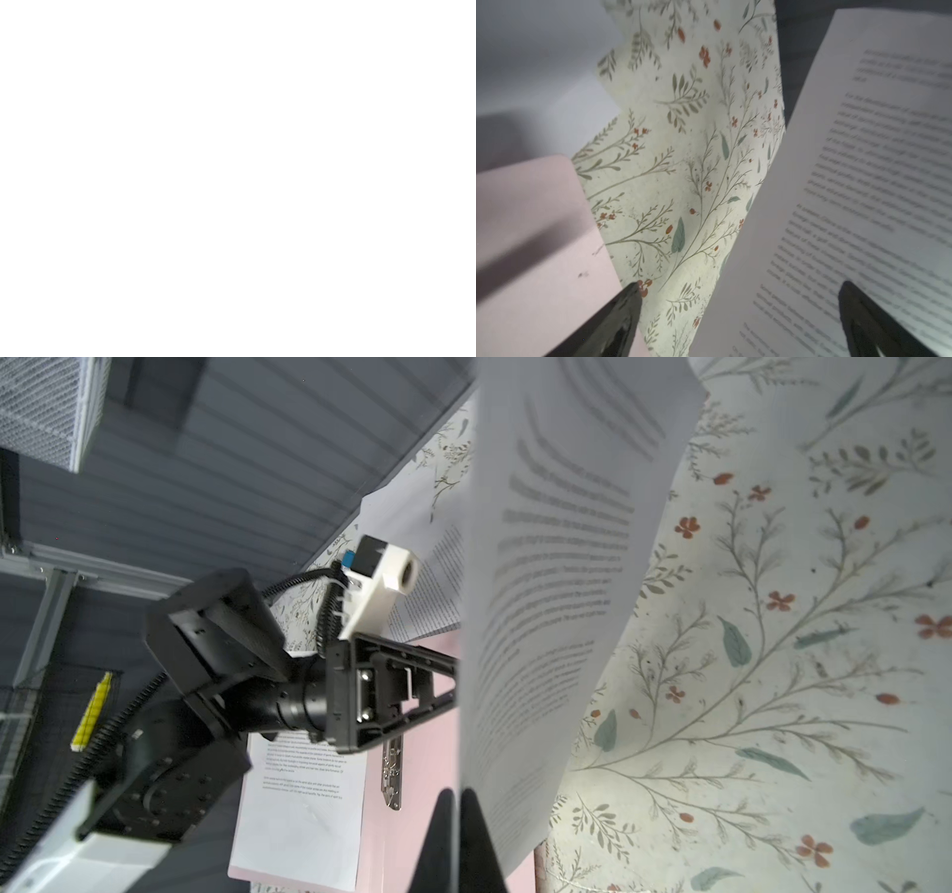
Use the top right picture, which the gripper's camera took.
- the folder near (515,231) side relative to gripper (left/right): left
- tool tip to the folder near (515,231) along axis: 0.02m
